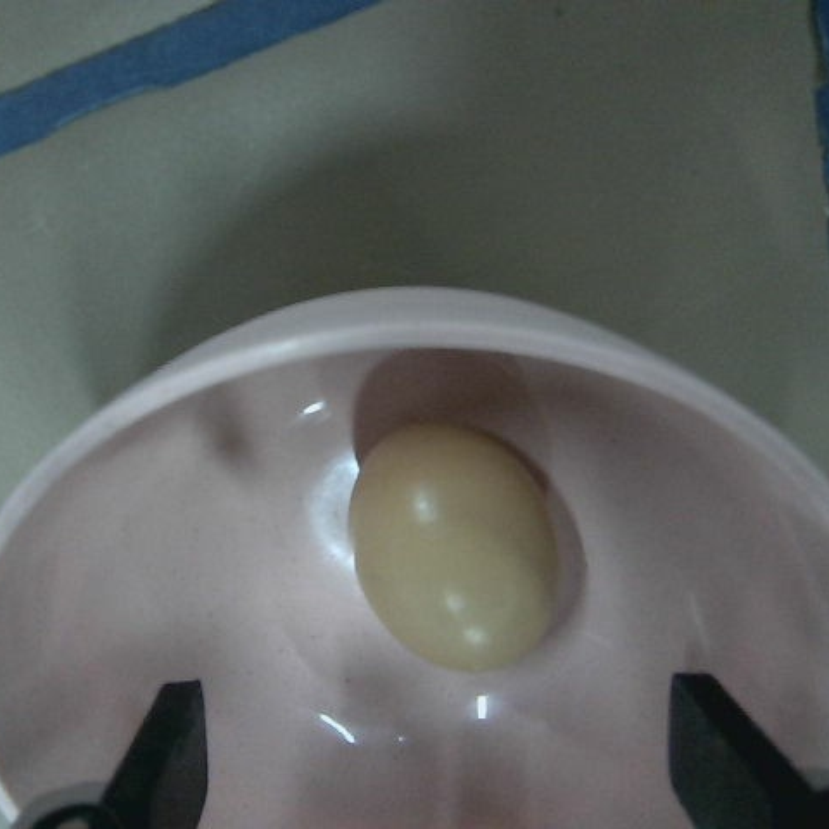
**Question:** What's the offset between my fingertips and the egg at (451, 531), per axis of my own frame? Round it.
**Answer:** right by 0.00 m, then up by 0.04 m, then forward by 0.00 m

